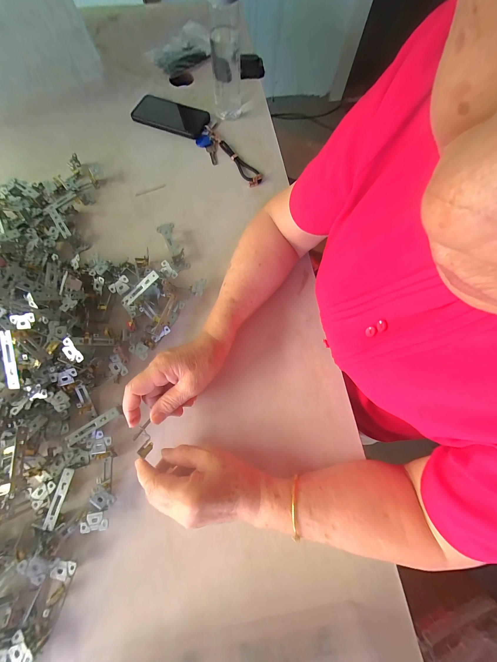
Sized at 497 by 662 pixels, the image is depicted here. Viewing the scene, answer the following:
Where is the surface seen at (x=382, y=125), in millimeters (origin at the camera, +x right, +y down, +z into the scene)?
(113, -173, 199)

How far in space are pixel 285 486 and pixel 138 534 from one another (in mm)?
202

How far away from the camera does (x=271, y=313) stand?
1.289 feet

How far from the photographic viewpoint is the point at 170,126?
20.95 inches

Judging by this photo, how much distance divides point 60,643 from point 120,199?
0.649 metres

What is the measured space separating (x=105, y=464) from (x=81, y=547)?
3.76 inches

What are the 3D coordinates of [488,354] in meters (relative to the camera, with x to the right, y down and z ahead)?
(0.178, 0.017, 0.175)

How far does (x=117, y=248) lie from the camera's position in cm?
43.7

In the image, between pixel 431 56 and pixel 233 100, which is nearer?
pixel 431 56

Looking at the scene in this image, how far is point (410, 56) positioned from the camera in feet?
0.561

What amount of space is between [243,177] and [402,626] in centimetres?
73.7

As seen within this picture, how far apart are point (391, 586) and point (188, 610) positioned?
25.2cm

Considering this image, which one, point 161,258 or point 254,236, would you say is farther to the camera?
point 161,258

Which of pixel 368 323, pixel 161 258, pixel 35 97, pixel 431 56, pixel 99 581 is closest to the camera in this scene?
pixel 431 56

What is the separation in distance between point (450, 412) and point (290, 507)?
0.193 meters

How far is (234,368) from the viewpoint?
1.211 ft

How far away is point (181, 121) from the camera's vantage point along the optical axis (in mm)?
528

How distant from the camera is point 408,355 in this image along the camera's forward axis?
0.219 metres

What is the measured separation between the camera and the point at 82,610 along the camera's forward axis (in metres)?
0.286

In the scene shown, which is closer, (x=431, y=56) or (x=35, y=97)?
(x=431, y=56)

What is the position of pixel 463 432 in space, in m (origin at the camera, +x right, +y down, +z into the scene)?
(0.181, 0.086, 0.199)

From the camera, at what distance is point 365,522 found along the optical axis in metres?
0.262

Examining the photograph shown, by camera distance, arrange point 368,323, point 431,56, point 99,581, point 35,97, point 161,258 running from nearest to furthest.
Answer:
point 431,56
point 368,323
point 99,581
point 161,258
point 35,97
